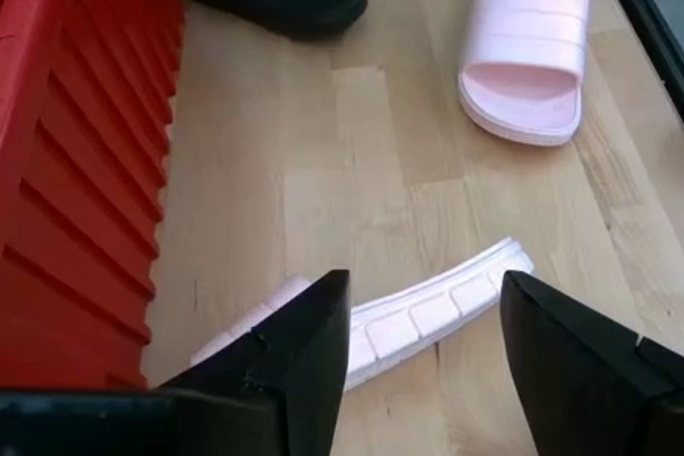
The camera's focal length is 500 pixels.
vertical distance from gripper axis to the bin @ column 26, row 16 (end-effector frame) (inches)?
up by 2.4

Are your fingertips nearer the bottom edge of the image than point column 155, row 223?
Yes.

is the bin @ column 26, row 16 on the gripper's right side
No.

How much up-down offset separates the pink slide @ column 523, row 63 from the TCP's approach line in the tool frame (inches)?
up by 1.1

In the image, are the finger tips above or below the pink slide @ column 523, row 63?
Below.

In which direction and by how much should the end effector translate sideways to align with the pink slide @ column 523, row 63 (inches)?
right by 4.3

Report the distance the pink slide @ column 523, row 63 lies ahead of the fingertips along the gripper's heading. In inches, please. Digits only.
12.0

